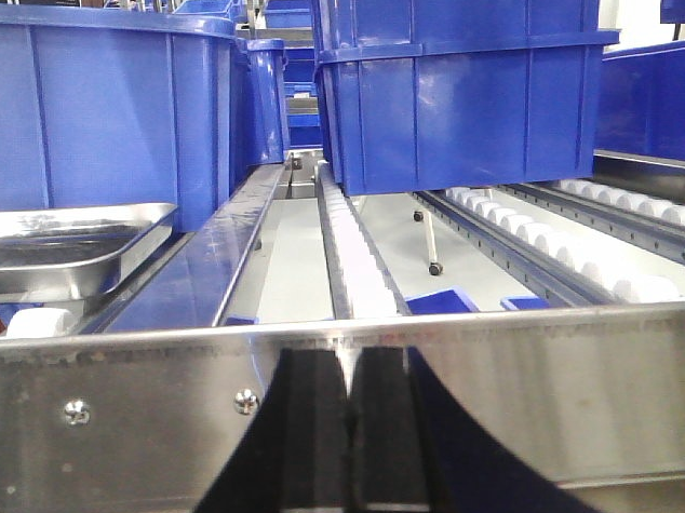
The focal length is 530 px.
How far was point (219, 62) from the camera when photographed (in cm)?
46.1

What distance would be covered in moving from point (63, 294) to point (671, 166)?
62.3 cm

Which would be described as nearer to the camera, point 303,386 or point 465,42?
point 303,386

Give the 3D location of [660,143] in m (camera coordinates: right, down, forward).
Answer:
(0.444, -0.159, 0.753)

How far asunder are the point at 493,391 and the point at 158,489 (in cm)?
12.5

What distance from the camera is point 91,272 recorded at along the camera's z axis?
29.7cm

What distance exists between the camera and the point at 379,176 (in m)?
0.657

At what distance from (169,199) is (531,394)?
0.356 metres

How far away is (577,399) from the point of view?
0.649ft

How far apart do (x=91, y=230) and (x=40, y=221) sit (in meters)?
0.041

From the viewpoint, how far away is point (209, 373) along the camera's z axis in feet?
0.641

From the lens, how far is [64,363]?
0.631ft

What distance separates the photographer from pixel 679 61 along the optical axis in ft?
2.292

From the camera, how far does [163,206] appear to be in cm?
44.4

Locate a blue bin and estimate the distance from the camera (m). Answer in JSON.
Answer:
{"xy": [116, 118], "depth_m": 0.436}

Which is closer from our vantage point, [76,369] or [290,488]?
[290,488]

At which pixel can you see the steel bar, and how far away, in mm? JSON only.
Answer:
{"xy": [514, 388], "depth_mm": 198}

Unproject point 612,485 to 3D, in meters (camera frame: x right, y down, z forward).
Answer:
(0.099, 0.084, 0.202)

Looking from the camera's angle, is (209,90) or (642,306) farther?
(209,90)
